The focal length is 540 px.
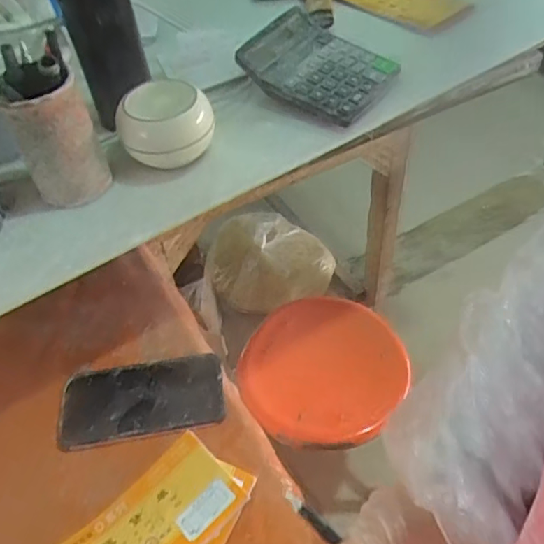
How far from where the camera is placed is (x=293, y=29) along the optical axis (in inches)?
25.37

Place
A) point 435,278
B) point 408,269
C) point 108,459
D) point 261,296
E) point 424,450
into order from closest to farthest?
point 424,450
point 108,459
point 261,296
point 435,278
point 408,269

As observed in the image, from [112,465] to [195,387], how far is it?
104mm

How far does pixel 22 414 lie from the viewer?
1.922 ft

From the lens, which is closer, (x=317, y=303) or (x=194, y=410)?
(x=194, y=410)

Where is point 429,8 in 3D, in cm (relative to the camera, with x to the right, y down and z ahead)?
(19.8, -33.2, 68.0)

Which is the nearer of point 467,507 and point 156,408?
point 467,507

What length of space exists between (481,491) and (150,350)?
383 millimetres

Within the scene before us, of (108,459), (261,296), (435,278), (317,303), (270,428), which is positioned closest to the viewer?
(108,459)

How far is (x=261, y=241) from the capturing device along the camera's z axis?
1.395 m

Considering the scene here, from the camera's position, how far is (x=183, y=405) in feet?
1.757

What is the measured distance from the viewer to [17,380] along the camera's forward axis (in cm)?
60.6

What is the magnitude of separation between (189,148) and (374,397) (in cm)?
58.6

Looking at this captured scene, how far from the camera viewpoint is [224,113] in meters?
0.577

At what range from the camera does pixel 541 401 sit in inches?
12.70

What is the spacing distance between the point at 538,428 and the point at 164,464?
32.1 cm

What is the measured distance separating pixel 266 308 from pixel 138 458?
0.882 meters

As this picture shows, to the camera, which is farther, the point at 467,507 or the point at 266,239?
the point at 266,239

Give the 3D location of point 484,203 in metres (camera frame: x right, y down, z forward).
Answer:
(0.723, -0.234, 1.837)

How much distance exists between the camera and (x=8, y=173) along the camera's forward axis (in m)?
0.539

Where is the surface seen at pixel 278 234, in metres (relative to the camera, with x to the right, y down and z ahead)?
(0.017, -0.097, 1.413)

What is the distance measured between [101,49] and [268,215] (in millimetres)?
946

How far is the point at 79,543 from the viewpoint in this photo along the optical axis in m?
0.465
